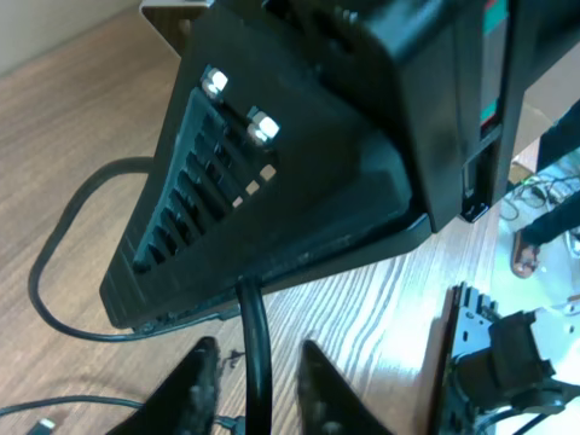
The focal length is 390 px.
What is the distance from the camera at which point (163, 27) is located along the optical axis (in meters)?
0.145

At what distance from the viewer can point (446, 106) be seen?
0.069 meters

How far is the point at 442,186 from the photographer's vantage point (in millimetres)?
87

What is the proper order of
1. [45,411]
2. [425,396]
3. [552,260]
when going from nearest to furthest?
[45,411] < [425,396] < [552,260]

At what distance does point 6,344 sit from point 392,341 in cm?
44.1

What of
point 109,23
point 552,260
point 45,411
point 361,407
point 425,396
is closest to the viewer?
point 361,407

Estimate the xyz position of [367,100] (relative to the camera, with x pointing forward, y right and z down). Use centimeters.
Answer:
(6.4, 1.2, -1.9)

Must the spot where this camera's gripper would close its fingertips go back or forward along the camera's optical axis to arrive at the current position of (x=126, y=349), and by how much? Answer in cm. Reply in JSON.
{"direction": "forward", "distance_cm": 30.6}

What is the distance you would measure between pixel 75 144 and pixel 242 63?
0.526 metres

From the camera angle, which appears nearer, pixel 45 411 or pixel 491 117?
pixel 491 117

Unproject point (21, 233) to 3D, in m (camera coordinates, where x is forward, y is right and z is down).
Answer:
(0.429, -0.311, 0.019)

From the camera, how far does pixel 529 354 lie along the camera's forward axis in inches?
15.25

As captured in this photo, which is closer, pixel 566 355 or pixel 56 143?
pixel 566 355

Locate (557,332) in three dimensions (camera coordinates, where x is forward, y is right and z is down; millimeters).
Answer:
(369, 242, 105)

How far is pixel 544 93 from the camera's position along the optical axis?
29.35 inches

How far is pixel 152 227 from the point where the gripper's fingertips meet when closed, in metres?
0.044

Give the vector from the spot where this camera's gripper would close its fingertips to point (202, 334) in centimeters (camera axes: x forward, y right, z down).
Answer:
(34.3, -9.2, 9.8)

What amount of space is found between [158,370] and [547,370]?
14.76 inches

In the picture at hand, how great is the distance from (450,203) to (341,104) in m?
0.044

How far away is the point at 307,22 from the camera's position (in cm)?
6.5

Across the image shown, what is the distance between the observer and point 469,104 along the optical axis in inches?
2.94

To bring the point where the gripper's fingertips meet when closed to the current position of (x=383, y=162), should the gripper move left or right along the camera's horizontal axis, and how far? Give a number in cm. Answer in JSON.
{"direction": "right", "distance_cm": 2.4}

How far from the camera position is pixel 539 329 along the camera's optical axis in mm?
386

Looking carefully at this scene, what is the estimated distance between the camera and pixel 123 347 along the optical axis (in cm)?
40.2

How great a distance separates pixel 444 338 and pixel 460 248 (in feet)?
0.563

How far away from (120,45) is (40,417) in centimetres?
57.8

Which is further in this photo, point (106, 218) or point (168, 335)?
point (106, 218)
